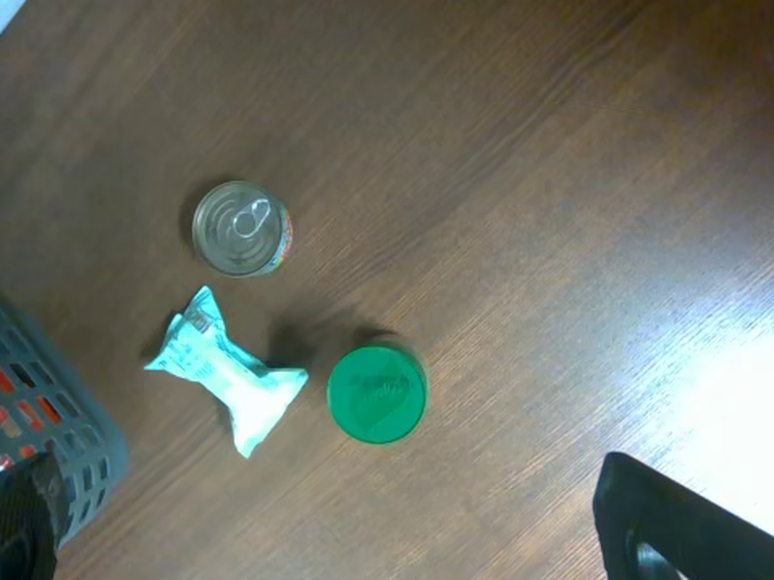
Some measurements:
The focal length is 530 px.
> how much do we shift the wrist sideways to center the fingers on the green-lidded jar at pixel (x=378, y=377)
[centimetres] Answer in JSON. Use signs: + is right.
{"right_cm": 2.9}
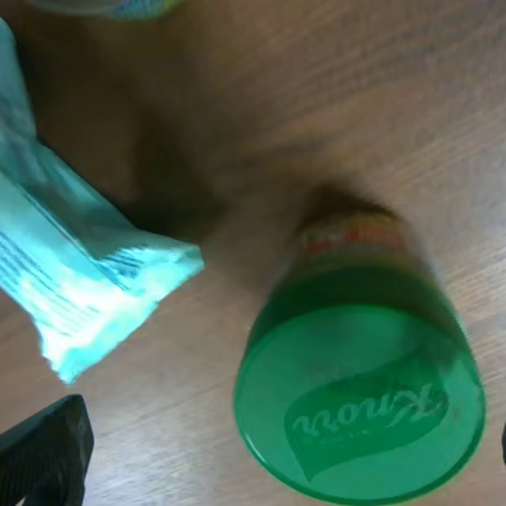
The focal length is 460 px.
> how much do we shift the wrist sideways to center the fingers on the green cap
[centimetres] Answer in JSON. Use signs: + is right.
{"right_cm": 1.6}
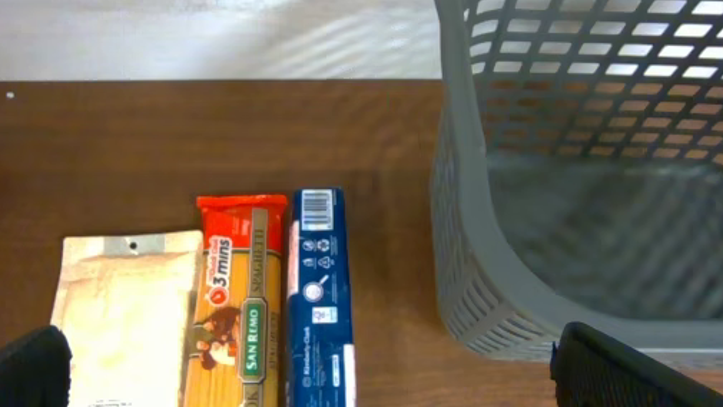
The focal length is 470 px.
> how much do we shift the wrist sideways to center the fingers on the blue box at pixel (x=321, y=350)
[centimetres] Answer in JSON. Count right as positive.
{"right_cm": -0.7}
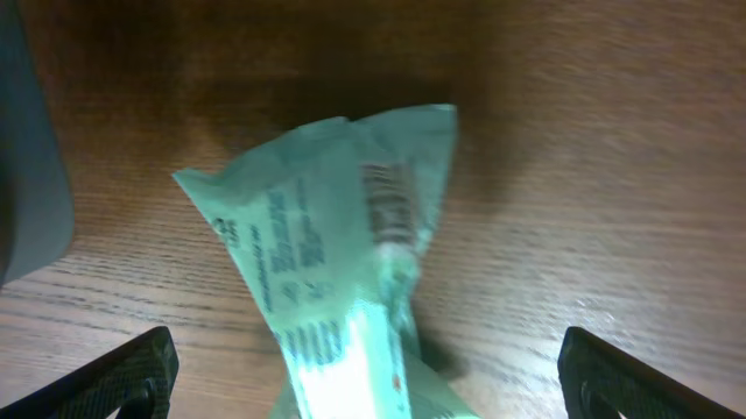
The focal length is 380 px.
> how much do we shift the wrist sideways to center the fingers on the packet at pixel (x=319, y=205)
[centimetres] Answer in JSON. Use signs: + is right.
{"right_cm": -1.3}
